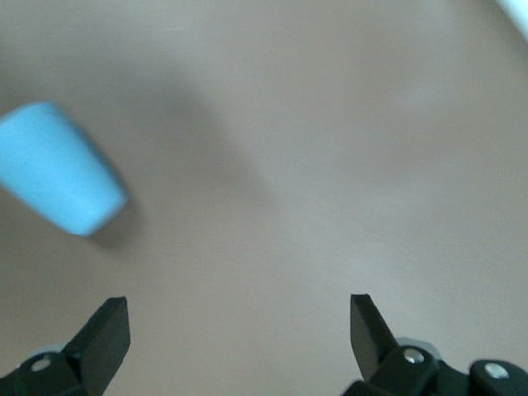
the cup seen at (50,167) L/R of the fingertips	left
wrist image vertical delta from the gripper axis to the cup seen at (50,167) (cm)	up 4.1
estimated depth of the cup seen at (50,167) (cm)	29.9
